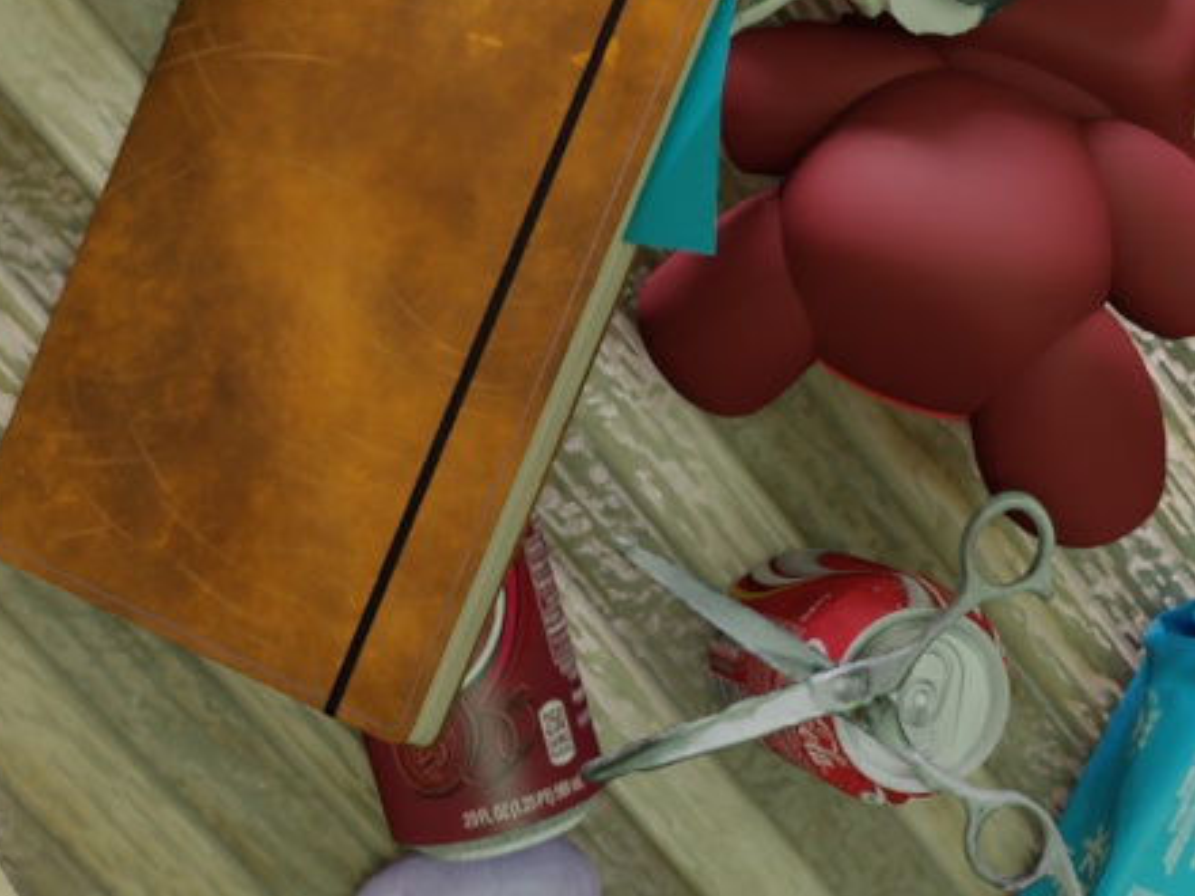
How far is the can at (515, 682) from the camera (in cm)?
69.6
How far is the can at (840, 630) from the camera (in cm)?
71.4
